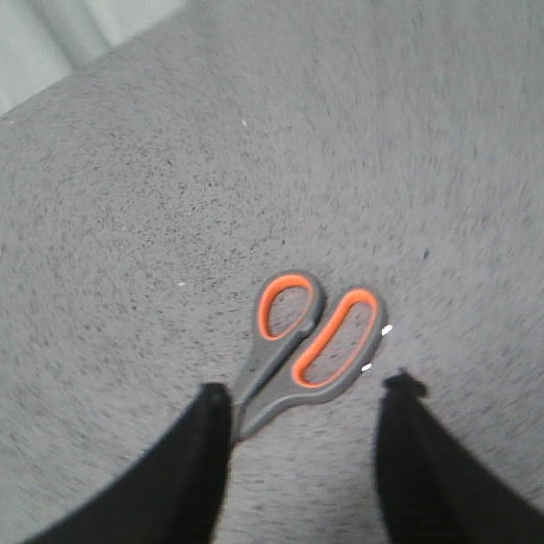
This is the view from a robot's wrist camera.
the scissors separation from fingertips: 20 cm.
